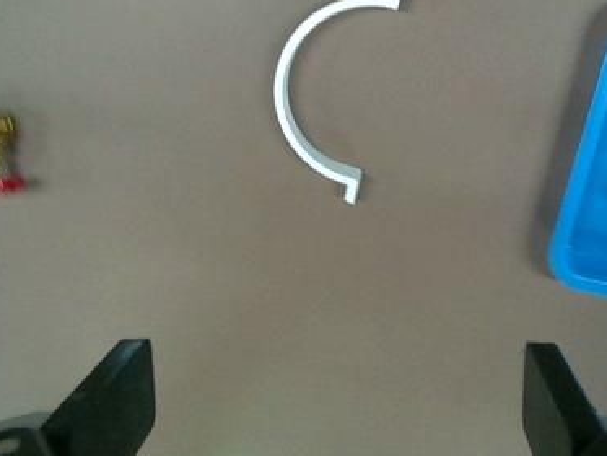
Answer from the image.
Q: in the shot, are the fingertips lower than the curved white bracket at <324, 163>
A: Yes.
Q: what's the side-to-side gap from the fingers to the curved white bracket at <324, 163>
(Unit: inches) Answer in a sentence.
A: The sideways correction needed to align the end effector with the curved white bracket at <324, 163> is 1.5 in left.
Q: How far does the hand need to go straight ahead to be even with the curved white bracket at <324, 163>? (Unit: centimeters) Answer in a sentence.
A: The forward offset of the curved white bracket at <324, 163> from the gripper's fingertips along the gripper's pointing direction is 40.2 cm.
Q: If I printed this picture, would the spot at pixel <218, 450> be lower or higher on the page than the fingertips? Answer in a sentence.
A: In the picture, the spot at pixel <218, 450> appears lower than the fingertips.
